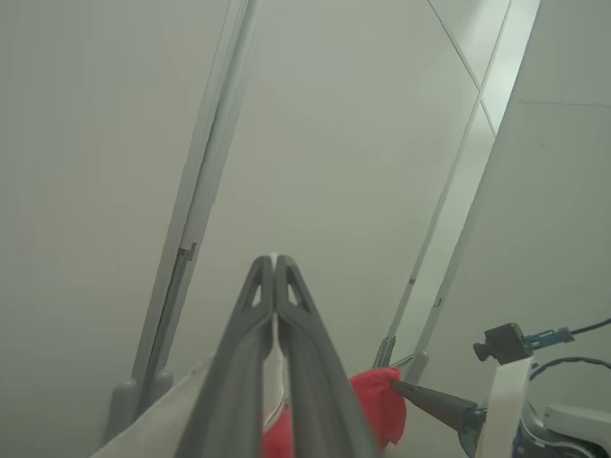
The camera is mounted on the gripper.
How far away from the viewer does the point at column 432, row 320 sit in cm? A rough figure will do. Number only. 118
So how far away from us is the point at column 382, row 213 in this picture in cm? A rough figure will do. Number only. 95
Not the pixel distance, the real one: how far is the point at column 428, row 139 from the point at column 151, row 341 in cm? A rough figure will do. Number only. 95
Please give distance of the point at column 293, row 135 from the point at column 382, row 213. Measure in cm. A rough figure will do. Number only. 43
